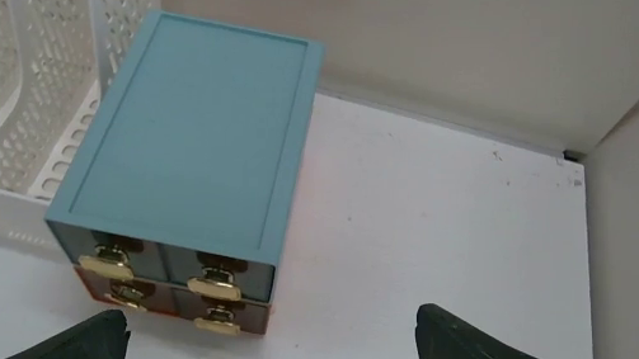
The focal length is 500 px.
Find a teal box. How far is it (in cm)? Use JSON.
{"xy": [177, 189], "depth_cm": 35.9}
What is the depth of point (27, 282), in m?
0.47
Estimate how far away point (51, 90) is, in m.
0.51
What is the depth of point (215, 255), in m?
0.34
